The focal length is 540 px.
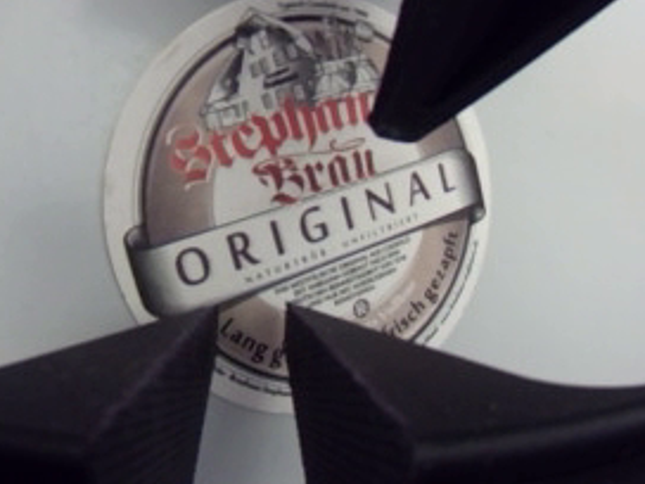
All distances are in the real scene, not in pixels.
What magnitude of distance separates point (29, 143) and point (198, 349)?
0.056 m

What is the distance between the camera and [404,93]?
0.288ft

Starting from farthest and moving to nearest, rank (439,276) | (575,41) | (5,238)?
(575,41) > (439,276) > (5,238)

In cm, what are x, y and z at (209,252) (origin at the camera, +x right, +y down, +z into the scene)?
(-2.4, 0.2, 11.4)

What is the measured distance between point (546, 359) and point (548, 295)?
0.82 inches

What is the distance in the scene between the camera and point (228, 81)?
0.377ft

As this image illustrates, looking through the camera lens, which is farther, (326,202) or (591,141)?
(591,141)

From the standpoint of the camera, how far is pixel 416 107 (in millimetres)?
88

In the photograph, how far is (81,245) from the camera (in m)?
0.104

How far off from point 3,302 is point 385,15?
0.377 ft

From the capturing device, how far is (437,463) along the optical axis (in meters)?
0.048

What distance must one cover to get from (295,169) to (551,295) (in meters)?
0.098

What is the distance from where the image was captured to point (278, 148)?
12.0 cm

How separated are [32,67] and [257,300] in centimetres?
7.1

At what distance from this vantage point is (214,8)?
0.116 metres

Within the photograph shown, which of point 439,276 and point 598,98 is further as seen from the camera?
point 598,98

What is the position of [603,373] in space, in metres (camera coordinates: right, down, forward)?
(0.106, 0.051, 0.179)

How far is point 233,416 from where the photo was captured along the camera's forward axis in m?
0.117

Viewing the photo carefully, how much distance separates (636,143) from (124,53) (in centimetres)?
19.3

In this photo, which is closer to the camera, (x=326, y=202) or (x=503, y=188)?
(x=326, y=202)

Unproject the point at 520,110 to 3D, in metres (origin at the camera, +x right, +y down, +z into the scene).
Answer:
(0.064, -0.039, 0.159)

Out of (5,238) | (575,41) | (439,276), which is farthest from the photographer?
(575,41)

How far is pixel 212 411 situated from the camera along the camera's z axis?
0.115 meters
